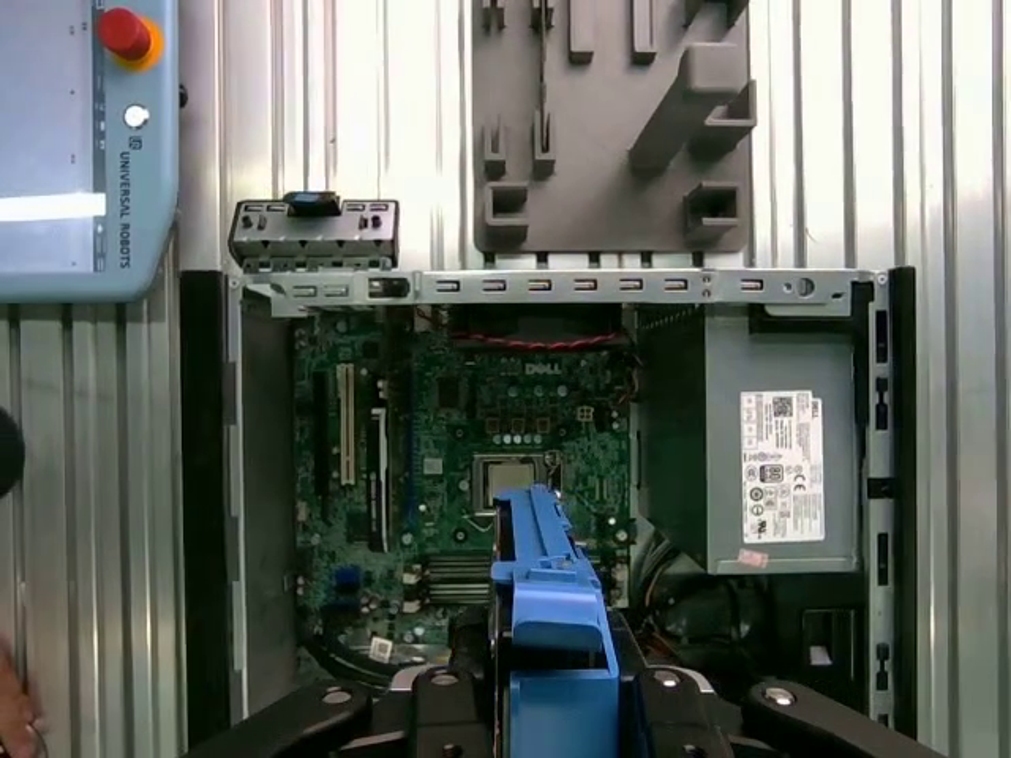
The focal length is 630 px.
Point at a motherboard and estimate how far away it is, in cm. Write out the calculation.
Pixel: (427, 417)
Edge pixels: (297, 486), (632, 486)
Apparent span = 632 - 297 = 335 px
Actual span ≈ 24.4 cm
Distance = focal length * actual span / apparent span = 630 * 24.4 / 335 = 45.9 cm
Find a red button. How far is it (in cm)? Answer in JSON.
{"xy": [124, 35], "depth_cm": 40.6}
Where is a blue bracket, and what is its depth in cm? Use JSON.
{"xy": [563, 709], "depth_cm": 11.6}
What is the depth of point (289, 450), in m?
0.44
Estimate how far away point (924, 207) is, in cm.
48.2
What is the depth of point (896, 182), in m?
0.48
